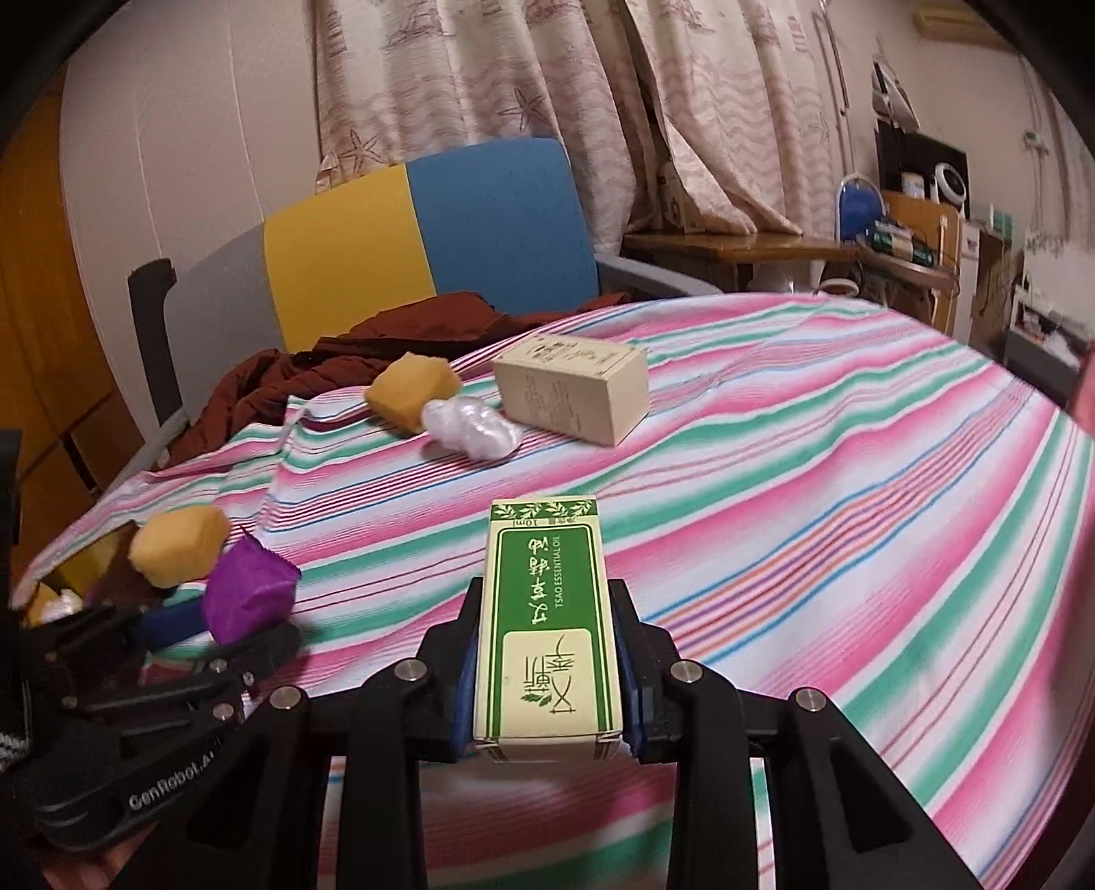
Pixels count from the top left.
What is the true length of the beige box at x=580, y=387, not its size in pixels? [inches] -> 4.2 inches
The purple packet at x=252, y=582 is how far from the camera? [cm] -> 13.1 centimeters
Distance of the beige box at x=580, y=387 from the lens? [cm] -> 25.0 centimeters
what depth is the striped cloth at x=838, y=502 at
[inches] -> 7.0 inches
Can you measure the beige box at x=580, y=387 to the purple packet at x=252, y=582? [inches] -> 8.0 inches
